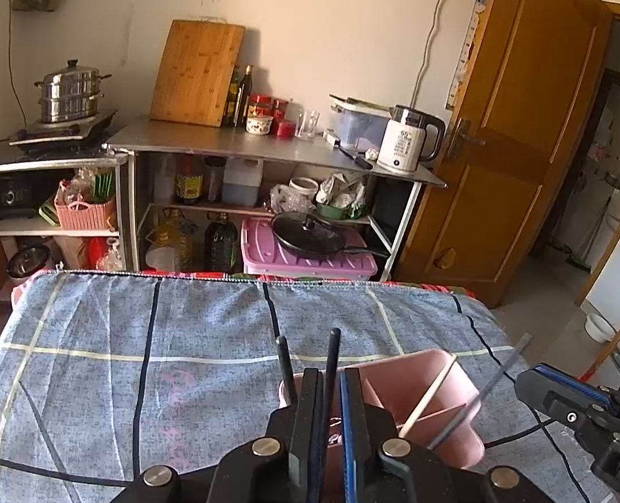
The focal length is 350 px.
Does the photo show a black chopstick? yes
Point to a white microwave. I can't answer that: there isn't a white microwave in the photo.
How far are the surface at (x=469, y=61) and the surface at (x=416, y=384) from each other? [inches] Straight-line distance, the surface at (x=469, y=61) to the surface at (x=416, y=384): 52.3 inches.
Using depth, how far is the surface at (x=150, y=293) from the surface at (x=293, y=48)? [inches] distance from the surface at (x=150, y=293) to the surface at (x=293, y=48) is roughly 49.4 inches
